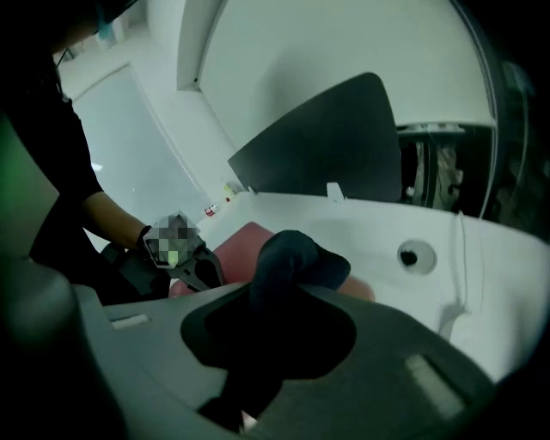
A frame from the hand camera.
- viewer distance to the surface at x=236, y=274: 0.308 metres.
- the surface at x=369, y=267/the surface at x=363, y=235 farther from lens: The surface at x=363, y=235.
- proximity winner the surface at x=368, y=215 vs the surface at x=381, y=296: The surface at x=381, y=296.
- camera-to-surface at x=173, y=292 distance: 0.365 metres.
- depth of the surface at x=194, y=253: 0.231 metres.
